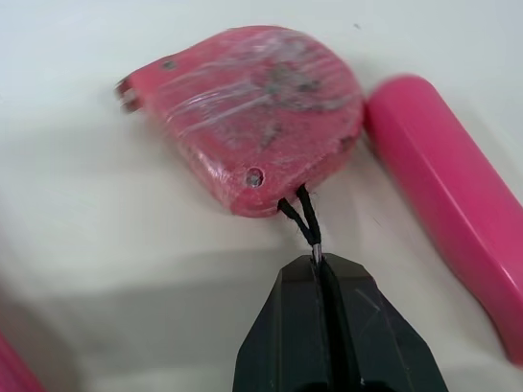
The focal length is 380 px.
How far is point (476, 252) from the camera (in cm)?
10.0
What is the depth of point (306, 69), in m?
0.11
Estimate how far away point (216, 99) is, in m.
0.10
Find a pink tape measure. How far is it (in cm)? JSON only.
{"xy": [253, 114], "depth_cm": 10.1}
